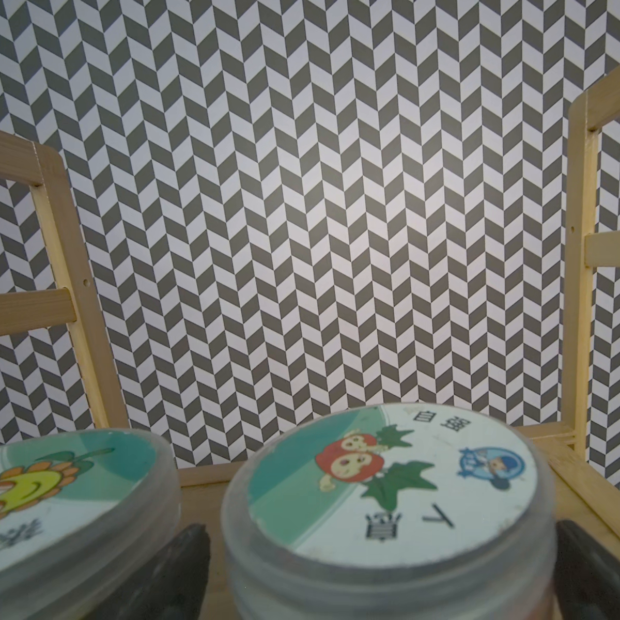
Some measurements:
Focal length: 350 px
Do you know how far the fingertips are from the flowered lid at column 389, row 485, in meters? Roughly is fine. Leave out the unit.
0.02
